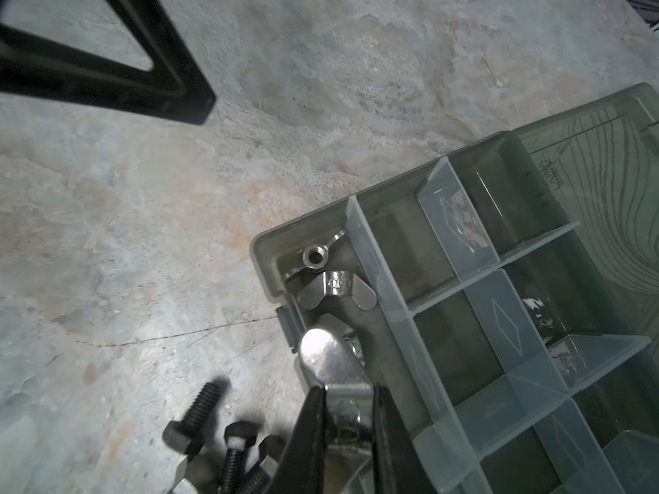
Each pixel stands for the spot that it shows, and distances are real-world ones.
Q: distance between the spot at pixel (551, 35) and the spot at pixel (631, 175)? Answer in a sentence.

It comes to 15.9 centimetres.

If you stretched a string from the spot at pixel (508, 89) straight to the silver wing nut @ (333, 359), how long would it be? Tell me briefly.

~29.6 centimetres

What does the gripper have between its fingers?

A silver wing nut

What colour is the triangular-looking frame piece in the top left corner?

Black

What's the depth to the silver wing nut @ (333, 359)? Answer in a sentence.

I'd estimate 9.5 centimetres.

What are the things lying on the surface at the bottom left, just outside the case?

They are dark bolts with hex heads.

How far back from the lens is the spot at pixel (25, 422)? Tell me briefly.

18.5 centimetres or so.

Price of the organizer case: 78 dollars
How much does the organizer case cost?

The organizer case costs 78 dollars.

